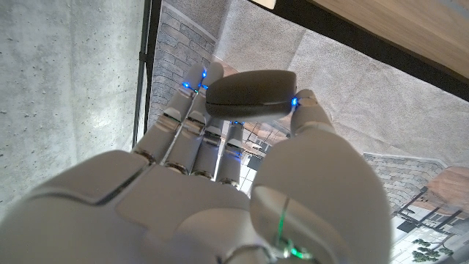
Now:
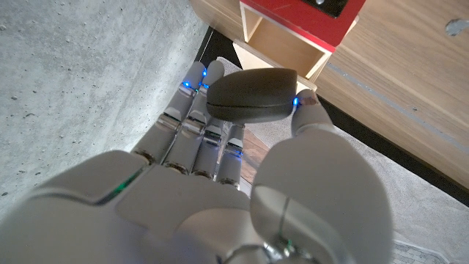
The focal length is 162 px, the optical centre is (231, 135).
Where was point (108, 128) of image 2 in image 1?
[67, 94]
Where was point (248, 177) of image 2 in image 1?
hidden
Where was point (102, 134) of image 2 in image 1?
[61, 102]
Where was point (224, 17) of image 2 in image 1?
out of view
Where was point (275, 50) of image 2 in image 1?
out of view
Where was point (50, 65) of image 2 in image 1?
out of view
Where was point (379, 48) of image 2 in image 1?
out of view
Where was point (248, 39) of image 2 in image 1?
out of view
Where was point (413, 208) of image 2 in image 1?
[417, 121]
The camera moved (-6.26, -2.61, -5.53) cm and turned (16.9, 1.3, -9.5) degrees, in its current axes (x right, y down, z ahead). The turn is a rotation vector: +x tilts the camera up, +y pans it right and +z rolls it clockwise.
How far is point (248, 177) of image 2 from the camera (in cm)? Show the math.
In image 1: hidden, so can't triangulate
Estimated depth ≈ 64.7 cm
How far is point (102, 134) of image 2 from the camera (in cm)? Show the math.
In image 1: (61, 102)
Lens distortion: small
Corrected for the turn = (61, 102) rotated by (-16.9, -1.3, 9.5) degrees = (64, 122)
Disparity in x = 64 - 102 = -38 px
Pixels from centre = 64 - 231 = -167 px
Depth = (focal length * move right - pixels from centre * move ahead) / disparity = (162 * (-6.26) - (-167) * (-5.53)) / (-38) = (-1014.12 - 923.51) / (-38) = -1937.63 / (-38) = 51.0 cm
